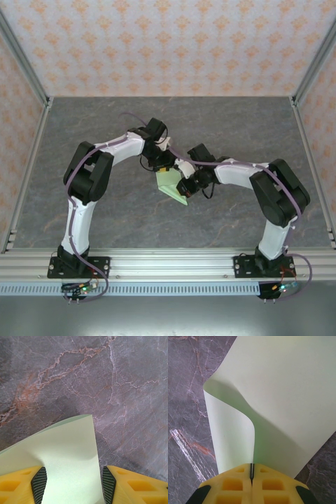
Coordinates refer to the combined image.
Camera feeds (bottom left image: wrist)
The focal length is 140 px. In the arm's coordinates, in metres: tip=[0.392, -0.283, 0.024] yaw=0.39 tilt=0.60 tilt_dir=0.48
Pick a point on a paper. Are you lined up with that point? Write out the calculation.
Paper: at (66, 448)
Spot straight below the gripper: (66, 464)
Error right in the picture ≈ 0.000 m
Error up in the picture ≈ 0.014 m
Picture right, in the arm's axes = (cos(yaw), sin(yaw)) = (cos(0.39), sin(0.39)) = (0.925, 0.380)
Picture up, in the arm's axes = (-sin(yaw), cos(yaw)) = (-0.380, 0.925)
Move = error right * picture right + error up * picture up = 0.000 * (0.925, 0.380) + 0.014 * (-0.380, 0.925) = (-0.005, 0.013) m
Target = tip + move = (0.392, -0.283) + (-0.005, 0.013) = (0.387, -0.270) m
Distance to move = sqrt((-0.005)^2 + 0.013^2) = 0.014 m
Lined up (within 0.02 m)? 0.014 < 0.02, so yes
